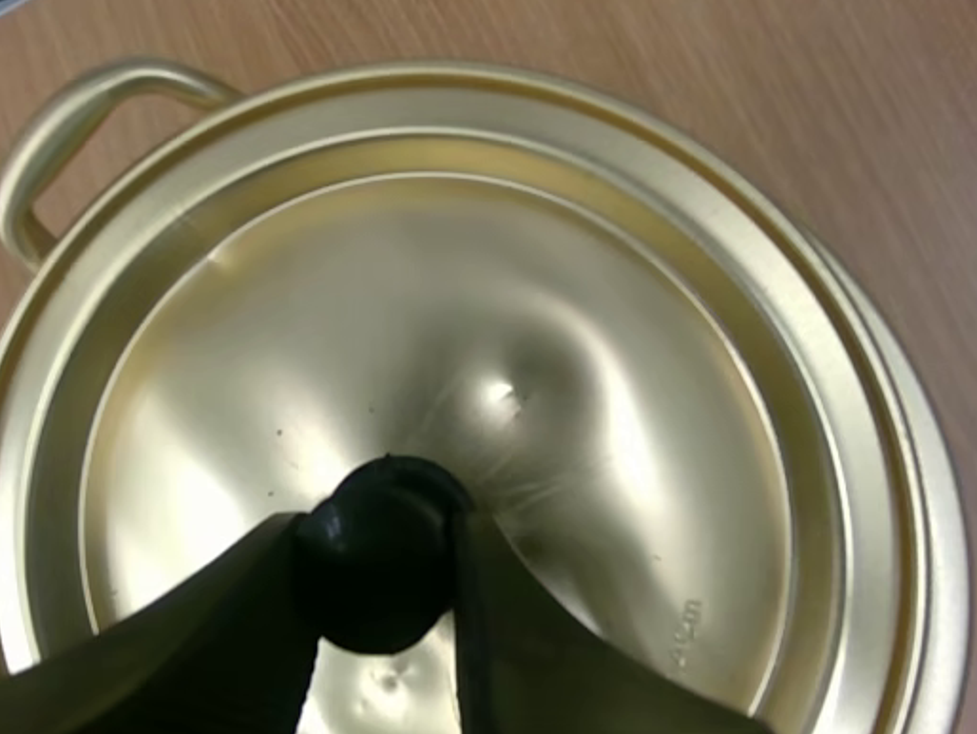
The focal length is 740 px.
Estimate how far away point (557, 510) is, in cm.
14.4
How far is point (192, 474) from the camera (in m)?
0.152
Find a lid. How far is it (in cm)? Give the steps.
Pixel: (485, 272)
Endpoints: (4, 339), (918, 475)
Span in pixels = √((918 - 4)² + (475 - 339)²) = 924 px
True span ≈ 17.2 cm
Depth = focal length × true span / span in pixels = 740 × 17.2 / 924 = 13.8 cm
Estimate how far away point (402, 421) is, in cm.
14.9
